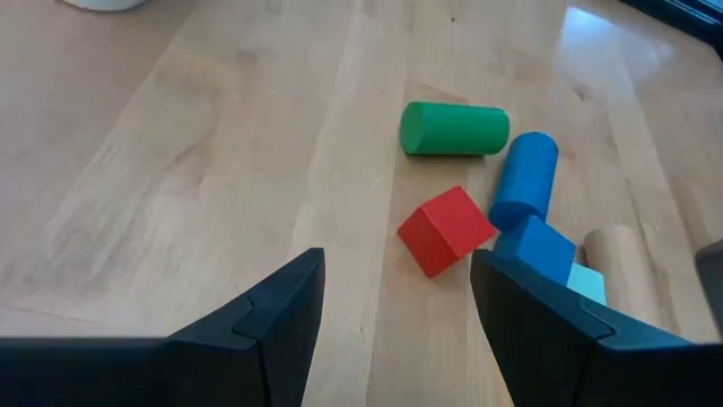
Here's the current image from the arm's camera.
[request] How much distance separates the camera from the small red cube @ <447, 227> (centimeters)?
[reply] 16.9
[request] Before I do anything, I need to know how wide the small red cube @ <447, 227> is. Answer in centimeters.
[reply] 3.9
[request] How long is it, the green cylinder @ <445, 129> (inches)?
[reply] 2.6
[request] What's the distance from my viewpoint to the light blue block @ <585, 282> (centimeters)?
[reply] 19.4
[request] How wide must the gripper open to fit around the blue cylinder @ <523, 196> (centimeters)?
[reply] 2.9
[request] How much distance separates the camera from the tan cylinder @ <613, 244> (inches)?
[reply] 8.2
